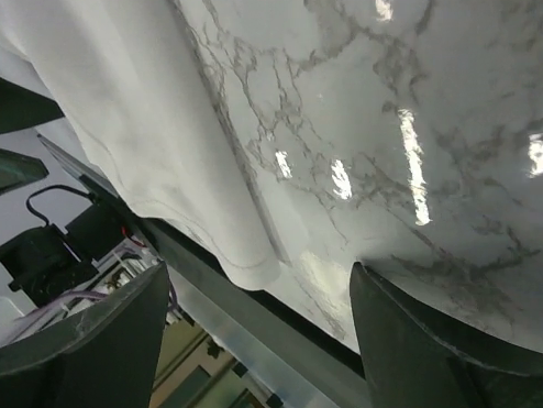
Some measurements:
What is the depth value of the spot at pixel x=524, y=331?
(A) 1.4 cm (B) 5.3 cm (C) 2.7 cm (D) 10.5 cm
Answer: D
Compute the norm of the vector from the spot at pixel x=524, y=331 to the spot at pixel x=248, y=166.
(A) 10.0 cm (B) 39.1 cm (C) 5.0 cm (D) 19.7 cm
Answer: A
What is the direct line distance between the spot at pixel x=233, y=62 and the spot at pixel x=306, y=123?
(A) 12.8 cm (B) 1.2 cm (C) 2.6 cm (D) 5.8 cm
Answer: C
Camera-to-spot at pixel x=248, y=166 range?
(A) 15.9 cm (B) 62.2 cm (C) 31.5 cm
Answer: A
